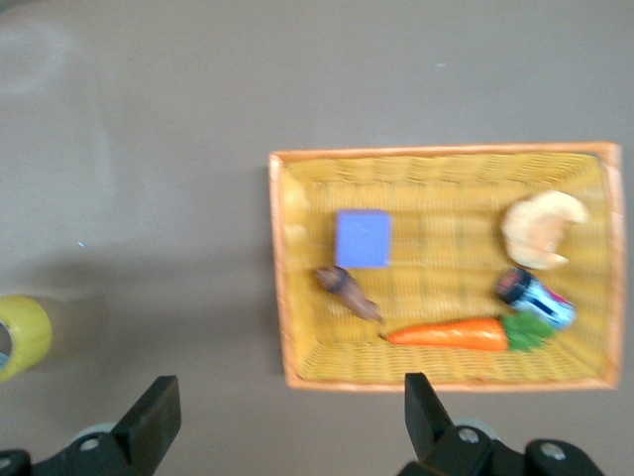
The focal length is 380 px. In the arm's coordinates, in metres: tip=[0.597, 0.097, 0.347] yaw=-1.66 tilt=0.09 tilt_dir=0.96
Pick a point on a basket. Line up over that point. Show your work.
Basket: at (446, 195)
Where the gripper would land: (326, 275)
Offset right in the image ≈ 0.150 m
Offset up in the image ≈ 0.091 m
Image right, in the arm's axes = (cos(yaw), sin(yaw)) = (cos(-1.66), sin(-1.66)) = (-0.089, -0.996)
Image up, in the arm's axes = (-sin(yaw), cos(yaw)) = (0.996, -0.089)
Move = offset right × image right + offset up × image up = 0.150 × (-0.089, -0.996) + 0.091 × (0.996, -0.089) = (0.077, -0.157) m
New position = tip + move = (0.597, 0.097) + (0.077, -0.157) = (0.674, -0.060) m
Length of the move = √(0.077² + (-0.157)²) = 0.175 m
Already lined up (within 0.02 m)? 0.175 ≥ 0.02, so no
